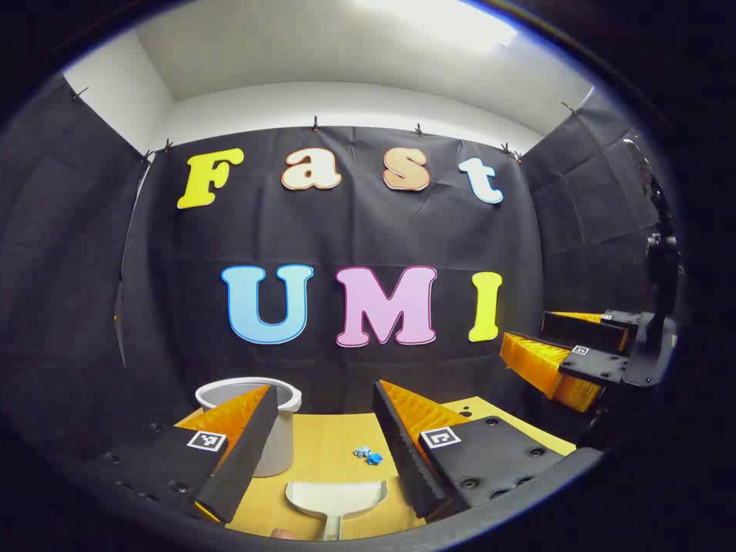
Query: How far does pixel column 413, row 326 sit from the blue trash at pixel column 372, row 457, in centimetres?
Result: Around 43.9 centimeters.
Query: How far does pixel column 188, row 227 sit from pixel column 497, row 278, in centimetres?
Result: Around 107.6 centimeters.
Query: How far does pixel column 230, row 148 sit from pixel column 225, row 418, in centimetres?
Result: Around 96.0 centimeters.
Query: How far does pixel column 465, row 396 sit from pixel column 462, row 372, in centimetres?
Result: Around 12.4 centimeters.
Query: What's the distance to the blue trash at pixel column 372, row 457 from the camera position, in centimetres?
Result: About 44.5 centimeters.
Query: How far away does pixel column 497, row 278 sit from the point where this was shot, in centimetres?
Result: Estimated at 79.2 centimeters.
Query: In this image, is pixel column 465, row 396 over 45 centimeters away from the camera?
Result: Yes
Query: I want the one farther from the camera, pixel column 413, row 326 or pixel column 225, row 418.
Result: It would be pixel column 413, row 326.
